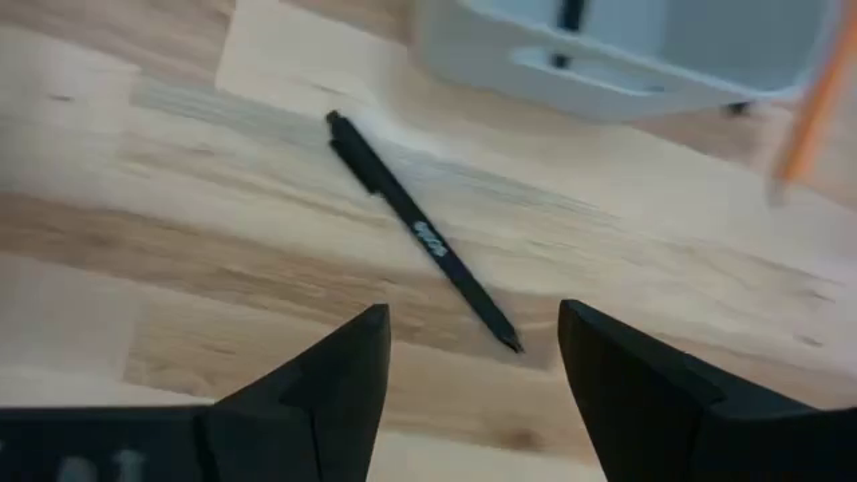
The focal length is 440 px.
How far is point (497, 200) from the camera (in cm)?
21.0
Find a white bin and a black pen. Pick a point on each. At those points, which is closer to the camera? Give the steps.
White bin: pixel (754, 55), depth: about 16.3 cm
Black pen: pixel (350, 145), depth: about 18.9 cm
Depths: 16.3 < 18.9
Closer: white bin
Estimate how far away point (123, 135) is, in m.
0.18
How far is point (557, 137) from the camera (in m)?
0.21
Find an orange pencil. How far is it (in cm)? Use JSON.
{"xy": [808, 129], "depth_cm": 24.2}
